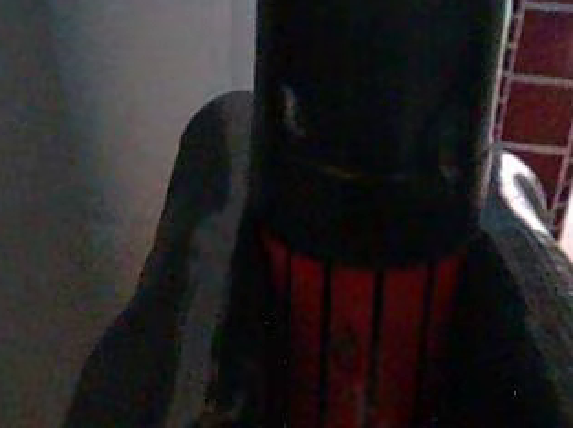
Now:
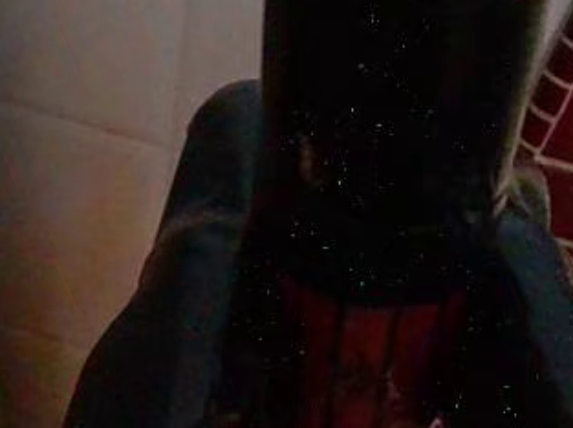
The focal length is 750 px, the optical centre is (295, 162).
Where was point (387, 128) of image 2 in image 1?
moved
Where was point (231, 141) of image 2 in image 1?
on the gripper
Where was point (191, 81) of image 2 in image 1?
hidden
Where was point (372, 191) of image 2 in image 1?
moved
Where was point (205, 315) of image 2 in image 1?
on the gripper
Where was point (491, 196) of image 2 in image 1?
on the gripper
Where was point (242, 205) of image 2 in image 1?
on the gripper
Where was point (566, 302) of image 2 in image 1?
on the gripper
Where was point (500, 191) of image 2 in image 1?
on the gripper
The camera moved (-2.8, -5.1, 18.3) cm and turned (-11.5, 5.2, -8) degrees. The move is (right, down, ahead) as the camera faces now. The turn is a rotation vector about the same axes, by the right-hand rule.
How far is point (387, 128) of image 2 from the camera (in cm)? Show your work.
Match in image 1: it moved, so can't triangulate
Estimated depth ≈ 6.2 cm
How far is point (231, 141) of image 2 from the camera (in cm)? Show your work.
Match in image 1: it moves with the camera, so can't triangulate
Estimated depth ≈ 8.2 cm
